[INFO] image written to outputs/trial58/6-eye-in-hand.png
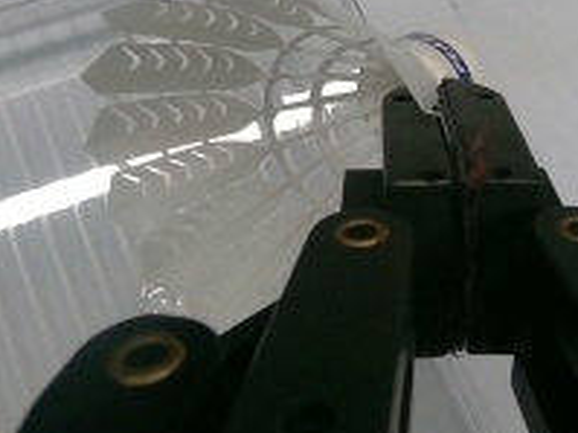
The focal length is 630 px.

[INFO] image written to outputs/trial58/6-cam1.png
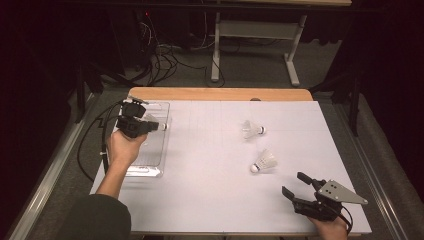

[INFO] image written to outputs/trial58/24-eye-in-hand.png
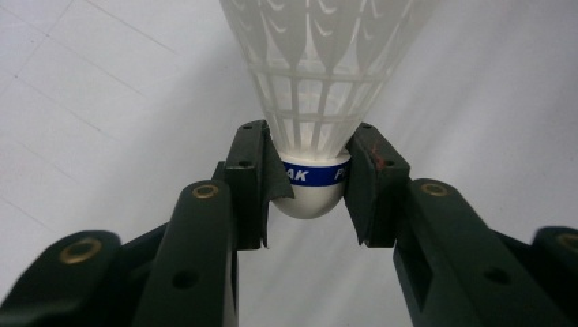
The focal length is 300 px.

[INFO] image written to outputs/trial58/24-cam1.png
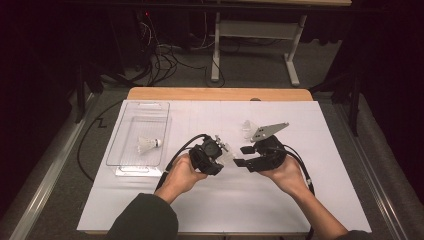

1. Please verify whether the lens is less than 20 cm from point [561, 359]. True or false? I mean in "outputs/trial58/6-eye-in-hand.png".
true
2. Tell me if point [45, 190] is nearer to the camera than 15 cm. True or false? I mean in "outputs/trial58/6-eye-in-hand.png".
false
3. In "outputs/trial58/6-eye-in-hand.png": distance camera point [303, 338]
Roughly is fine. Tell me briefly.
Point [303, 338] lies at roughly 6 cm from the camera.
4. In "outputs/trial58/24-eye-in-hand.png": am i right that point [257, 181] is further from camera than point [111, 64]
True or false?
false
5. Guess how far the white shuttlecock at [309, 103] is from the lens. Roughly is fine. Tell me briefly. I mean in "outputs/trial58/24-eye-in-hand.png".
The white shuttlecock at [309, 103] lies at roughly 8 cm from the camera.
